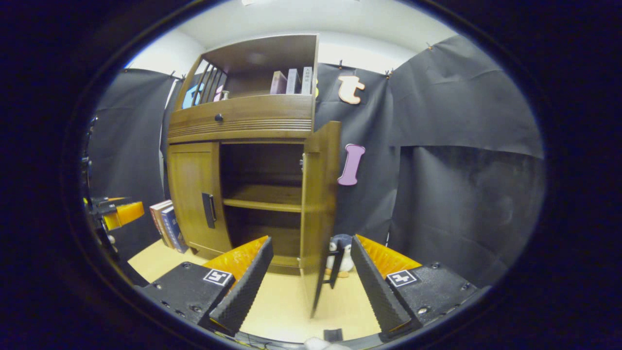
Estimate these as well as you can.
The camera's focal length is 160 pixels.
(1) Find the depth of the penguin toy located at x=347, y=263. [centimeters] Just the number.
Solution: 55
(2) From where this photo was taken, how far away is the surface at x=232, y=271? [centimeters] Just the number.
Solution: 8
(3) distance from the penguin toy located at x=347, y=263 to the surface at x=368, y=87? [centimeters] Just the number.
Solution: 128
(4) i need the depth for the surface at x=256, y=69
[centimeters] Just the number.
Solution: 66
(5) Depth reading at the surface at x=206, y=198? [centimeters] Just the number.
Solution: 41
